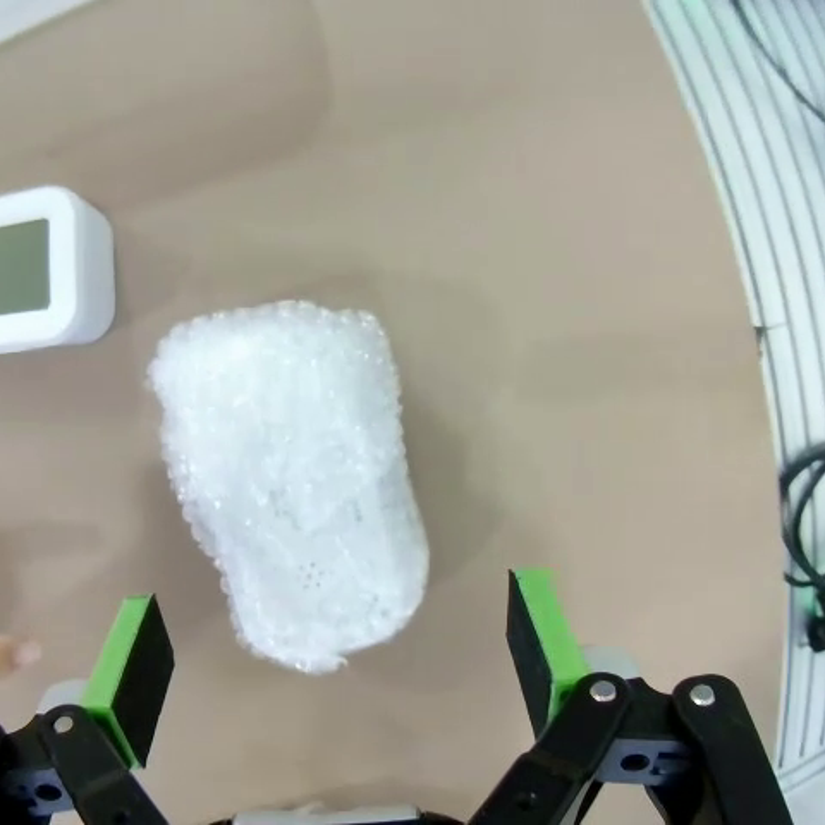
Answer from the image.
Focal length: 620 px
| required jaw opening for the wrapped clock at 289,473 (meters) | 0.09 |
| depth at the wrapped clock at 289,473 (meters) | 0.23 |
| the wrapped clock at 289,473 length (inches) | 6 |
